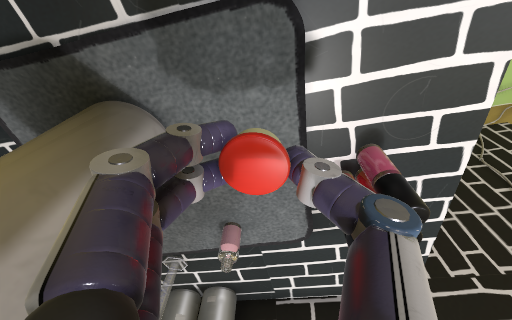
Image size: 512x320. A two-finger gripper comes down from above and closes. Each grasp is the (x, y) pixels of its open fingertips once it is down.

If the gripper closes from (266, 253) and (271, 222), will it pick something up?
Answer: No

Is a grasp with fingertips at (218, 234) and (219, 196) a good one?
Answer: No

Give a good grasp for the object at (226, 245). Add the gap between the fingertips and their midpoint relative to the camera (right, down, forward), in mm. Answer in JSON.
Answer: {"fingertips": [[213, 242], [246, 246]], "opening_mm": 42, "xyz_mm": [-33, 109, 281]}

